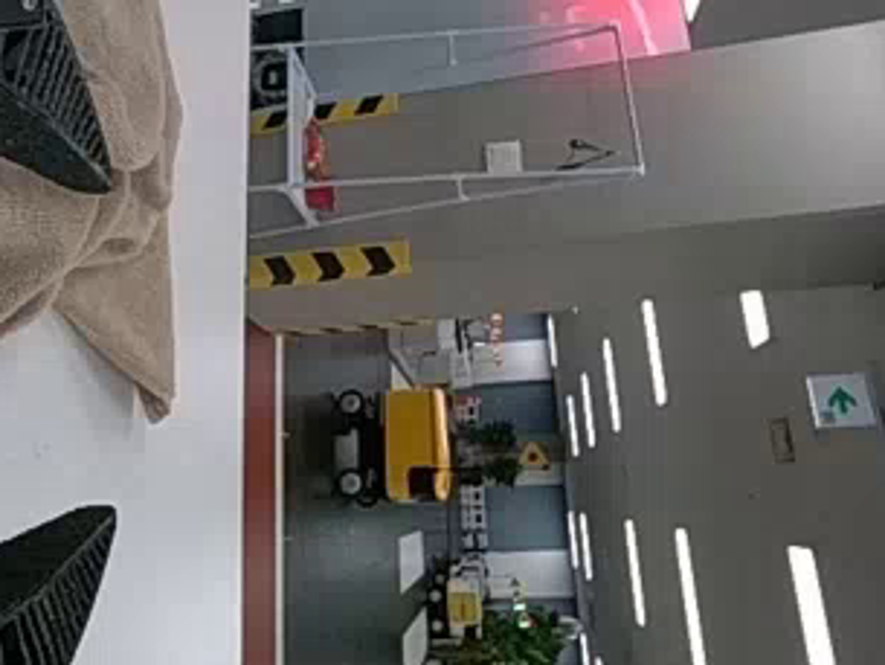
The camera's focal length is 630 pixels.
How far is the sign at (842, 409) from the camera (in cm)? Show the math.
Physical size ≈ 22.5 cm
Opposite edges: (841, 377), (844, 429)
Size in the image = √((844 − 841)² + (429 − 377)²) = 52 px
Distance from the camera = focal length × physical size ÷ size in the image = 630 × 22.5 ÷ 52 = 272.6 cm
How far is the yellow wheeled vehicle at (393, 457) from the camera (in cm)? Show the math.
Physical size ≈ 72.8 cm
Opposite edges: (393, 390), (393, 500)
Size in the image = 500 − 390 = 110 px
Distance from the camera = focal length × physical size ÷ size in the image = 630 × 72.8 ÷ 110 = 416.9 cm
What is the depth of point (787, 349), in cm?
349.0
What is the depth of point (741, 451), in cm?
430.5
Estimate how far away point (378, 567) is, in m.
5.425
